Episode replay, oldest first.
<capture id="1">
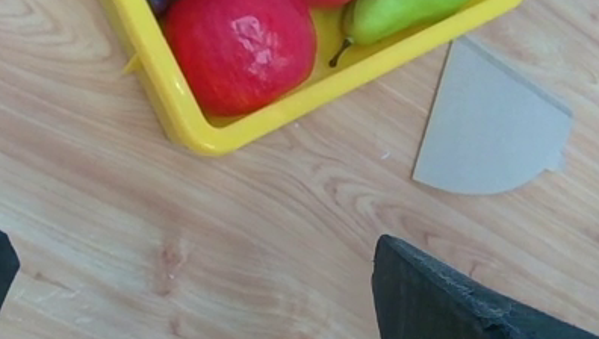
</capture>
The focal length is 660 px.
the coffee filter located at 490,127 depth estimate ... 47.4 cm
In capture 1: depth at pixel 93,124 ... 33.9 cm
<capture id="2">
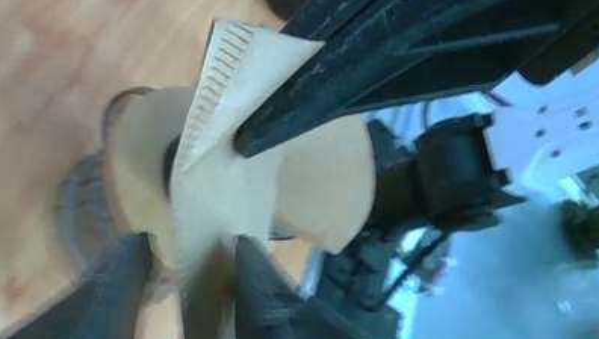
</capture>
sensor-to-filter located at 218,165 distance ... 14.0 cm
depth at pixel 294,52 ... 13.6 cm
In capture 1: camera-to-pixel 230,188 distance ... 37.2 cm
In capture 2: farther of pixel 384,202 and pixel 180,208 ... pixel 384,202
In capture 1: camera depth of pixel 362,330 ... 39.7 cm
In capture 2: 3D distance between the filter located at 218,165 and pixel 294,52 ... 2.9 cm
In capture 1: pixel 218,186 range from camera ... 36.9 cm
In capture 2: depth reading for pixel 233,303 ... 13.2 cm
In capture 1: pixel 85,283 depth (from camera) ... 32.3 cm
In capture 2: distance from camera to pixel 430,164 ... 56.5 cm
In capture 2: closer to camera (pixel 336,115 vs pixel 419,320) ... pixel 336,115
